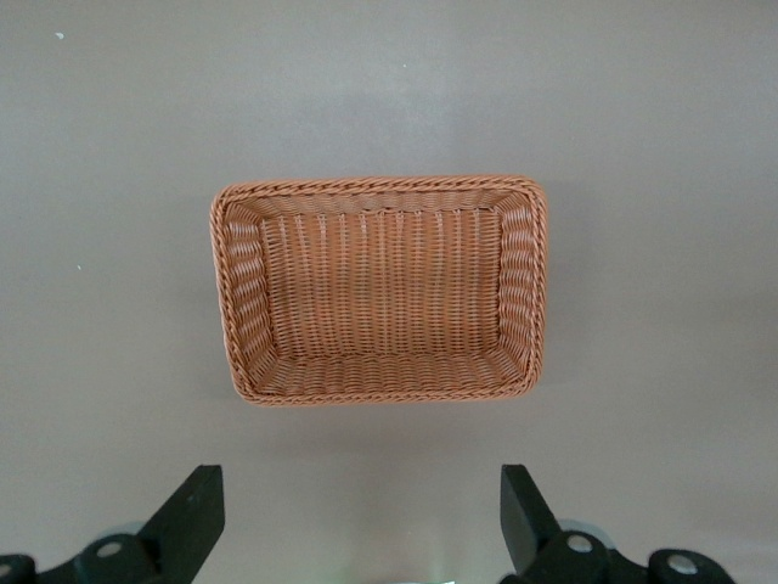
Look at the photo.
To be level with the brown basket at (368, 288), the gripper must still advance 39 centimetres.
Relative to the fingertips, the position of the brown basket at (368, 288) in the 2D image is higher.
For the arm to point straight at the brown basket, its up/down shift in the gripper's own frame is 4 centimetres up.
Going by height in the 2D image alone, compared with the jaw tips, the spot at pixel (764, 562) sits lower.
